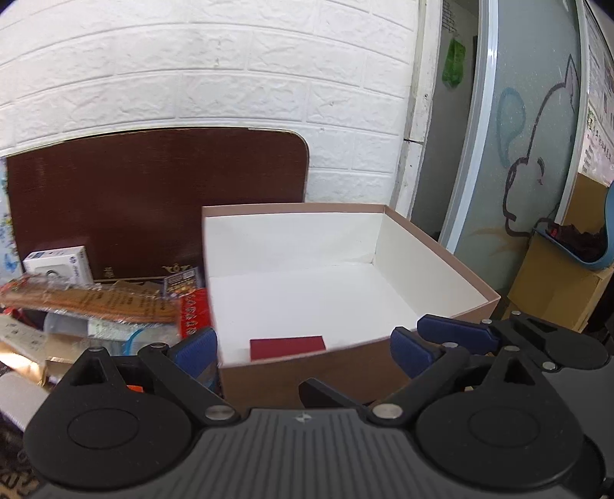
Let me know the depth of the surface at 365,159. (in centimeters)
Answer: around 47.3 cm
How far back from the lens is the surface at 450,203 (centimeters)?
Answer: around 57.6 cm
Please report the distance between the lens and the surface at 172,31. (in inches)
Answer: around 10.6 in
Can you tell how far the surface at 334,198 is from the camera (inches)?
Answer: around 19.4 in
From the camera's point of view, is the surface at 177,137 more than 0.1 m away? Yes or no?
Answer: yes
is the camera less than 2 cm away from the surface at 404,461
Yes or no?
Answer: no
